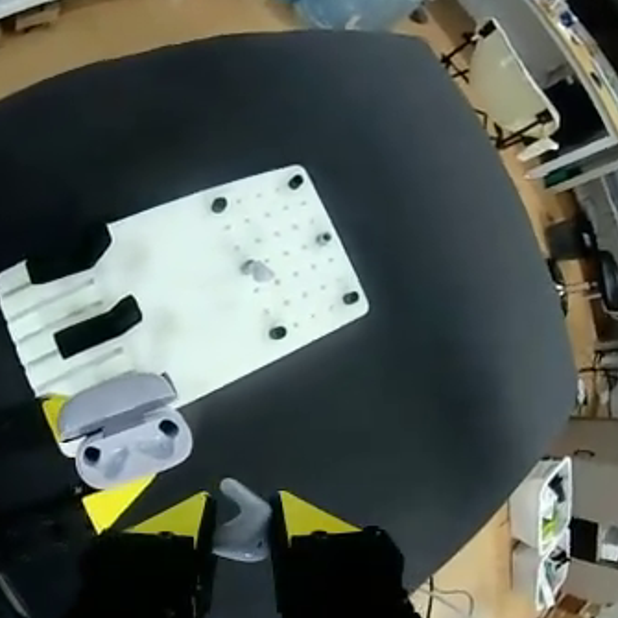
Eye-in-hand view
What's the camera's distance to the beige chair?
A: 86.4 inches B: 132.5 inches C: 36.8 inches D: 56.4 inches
C

